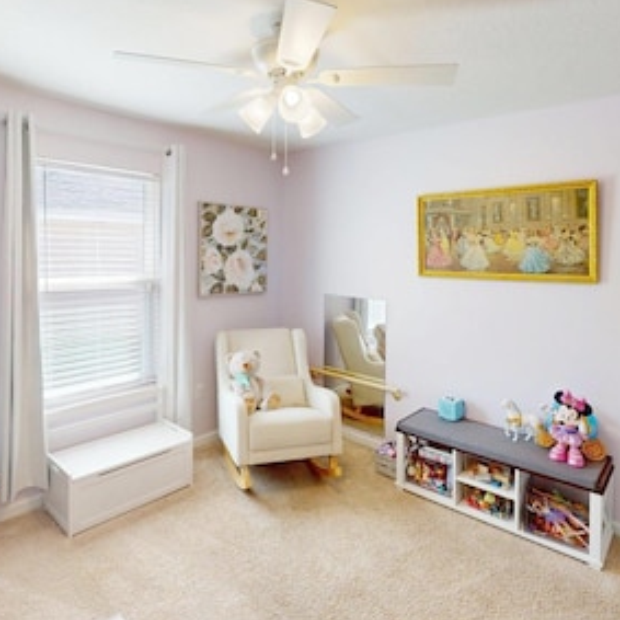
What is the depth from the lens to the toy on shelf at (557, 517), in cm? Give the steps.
Edge pixels: (524, 506), (589, 527)
Physical size across the line of sight ~ 33.1 cm
Size in the image = sqrt((589 - 524)**2 + (527 - 506)**2) = 68 px
Focal length ~ 460 px
Depth = focal length * physical size / size in the image = 460 * 33.1 / 68 = 223.9 cm
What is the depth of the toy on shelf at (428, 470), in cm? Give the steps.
Edge pixels: (410, 438), (448, 495)
Physical size across the line of sight ~ 40.2 cm
Size in the image = sqrt((448 - 410)**2 + (495 - 438)**2) = 69 px
Depth = focal length * physical size / size in the image = 460 * 40.2 / 69 = 268.0 cm
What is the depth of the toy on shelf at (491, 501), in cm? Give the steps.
Edge pixels: (461, 494), (514, 511)
Physical size across the line of sight ~ 29.3 cm
Size in the image = sqrt((514 - 461)**2 + (511 - 494)**2) = 56 px
Depth = focal length * physical size / size in the image = 460 * 29.3 / 56 = 240.7 cm
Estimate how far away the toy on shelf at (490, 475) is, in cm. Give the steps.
Edge pixels: (461, 465), (514, 480)
Physical size across the line of sight ~ 29.9 cm
Size in the image = sqrt((514 - 461)**2 + (480 - 465)**2) = 55 px
Depth = focal length * physical size / size in the image = 460 * 29.9 / 55 = 250.1 cm
